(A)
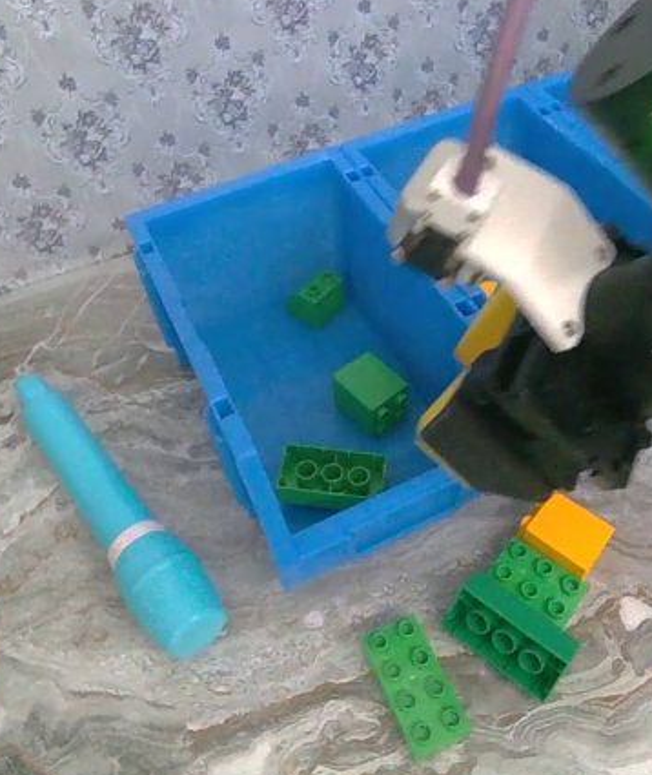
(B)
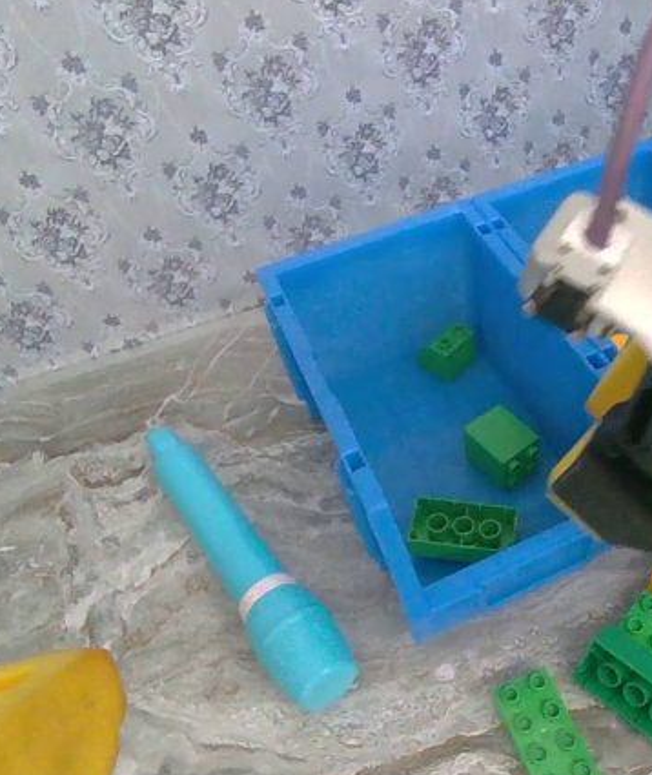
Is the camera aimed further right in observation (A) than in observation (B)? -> yes
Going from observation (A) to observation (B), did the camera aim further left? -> yes
